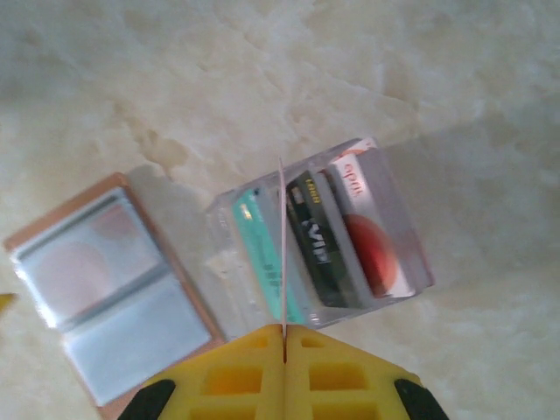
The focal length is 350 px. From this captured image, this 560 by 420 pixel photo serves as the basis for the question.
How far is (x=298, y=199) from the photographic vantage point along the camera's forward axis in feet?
0.744

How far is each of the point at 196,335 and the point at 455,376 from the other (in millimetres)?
201

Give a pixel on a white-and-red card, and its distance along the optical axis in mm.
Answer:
(367, 227), 202 mm

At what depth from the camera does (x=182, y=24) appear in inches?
11.16

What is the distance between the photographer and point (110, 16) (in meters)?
0.283

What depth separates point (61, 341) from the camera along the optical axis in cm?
26.0

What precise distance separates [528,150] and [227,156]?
0.246m

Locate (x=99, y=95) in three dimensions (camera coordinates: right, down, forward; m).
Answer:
(-0.147, -0.096, 0.278)

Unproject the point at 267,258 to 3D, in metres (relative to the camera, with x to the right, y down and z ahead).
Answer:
(-0.008, 0.030, 0.228)

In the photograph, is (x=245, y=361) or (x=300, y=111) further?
(x=300, y=111)

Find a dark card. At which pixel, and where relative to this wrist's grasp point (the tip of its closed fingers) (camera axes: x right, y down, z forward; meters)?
[315,241], offset (0.022, -0.017, 0.132)

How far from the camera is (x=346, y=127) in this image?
0.912 ft

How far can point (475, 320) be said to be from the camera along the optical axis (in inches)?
10.50

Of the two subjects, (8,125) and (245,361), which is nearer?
(245,361)

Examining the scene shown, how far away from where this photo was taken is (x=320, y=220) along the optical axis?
0.697 feet

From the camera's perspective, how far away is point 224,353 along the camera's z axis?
7.4 centimetres

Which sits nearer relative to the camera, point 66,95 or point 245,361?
point 245,361

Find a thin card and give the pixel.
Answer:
(283,227)

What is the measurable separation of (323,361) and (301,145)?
0.730 feet

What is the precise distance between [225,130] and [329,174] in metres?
0.106
